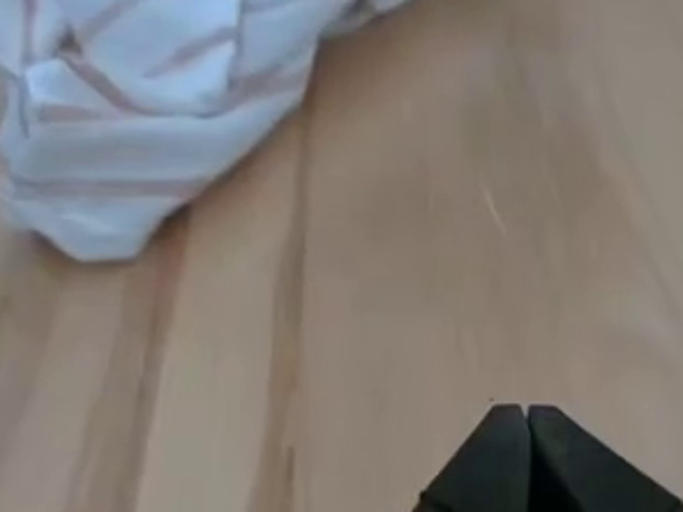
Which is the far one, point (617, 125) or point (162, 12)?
Point (162, 12)

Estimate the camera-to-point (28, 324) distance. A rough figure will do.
About 287 millimetres

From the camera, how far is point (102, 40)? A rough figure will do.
About 320 millimetres

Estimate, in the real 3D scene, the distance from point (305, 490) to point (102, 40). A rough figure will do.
About 205 millimetres

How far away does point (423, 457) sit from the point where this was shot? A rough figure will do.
About 203 millimetres

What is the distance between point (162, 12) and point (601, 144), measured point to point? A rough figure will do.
About 183 millimetres

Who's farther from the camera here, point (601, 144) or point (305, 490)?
Point (601, 144)

